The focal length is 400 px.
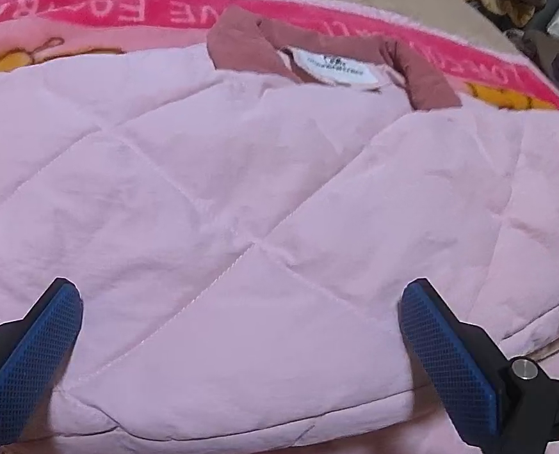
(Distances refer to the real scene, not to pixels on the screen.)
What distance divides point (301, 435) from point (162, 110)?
136mm

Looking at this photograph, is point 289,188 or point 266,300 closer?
point 266,300

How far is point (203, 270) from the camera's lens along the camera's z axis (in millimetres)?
128

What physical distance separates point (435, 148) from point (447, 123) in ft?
0.10

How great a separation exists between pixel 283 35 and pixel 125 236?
0.27 meters

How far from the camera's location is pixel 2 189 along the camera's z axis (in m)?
0.12

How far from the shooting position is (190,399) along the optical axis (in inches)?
4.12

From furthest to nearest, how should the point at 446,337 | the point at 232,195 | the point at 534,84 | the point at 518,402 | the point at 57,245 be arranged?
1. the point at 534,84
2. the point at 232,195
3. the point at 57,245
4. the point at 446,337
5. the point at 518,402

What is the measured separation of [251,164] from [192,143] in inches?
0.98

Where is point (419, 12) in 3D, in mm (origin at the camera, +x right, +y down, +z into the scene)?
(290, -411, 662)

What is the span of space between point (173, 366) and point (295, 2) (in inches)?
19.56

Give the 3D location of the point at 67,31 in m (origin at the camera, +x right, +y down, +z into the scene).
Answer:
(-0.200, -0.183, 0.302)

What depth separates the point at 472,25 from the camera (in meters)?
0.72

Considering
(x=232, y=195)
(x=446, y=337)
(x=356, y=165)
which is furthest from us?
(x=356, y=165)

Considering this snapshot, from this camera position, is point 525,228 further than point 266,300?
Yes

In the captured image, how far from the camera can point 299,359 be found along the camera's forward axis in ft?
0.39

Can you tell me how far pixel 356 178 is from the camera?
0.16 m

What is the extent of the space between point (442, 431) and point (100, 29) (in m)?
0.41

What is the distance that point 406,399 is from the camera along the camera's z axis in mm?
120

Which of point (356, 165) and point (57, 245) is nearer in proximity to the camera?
point (57, 245)

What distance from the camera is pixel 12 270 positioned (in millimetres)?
109

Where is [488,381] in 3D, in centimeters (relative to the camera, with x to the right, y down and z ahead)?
(4.6, 3.5, 7.3)

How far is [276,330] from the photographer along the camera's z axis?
122mm
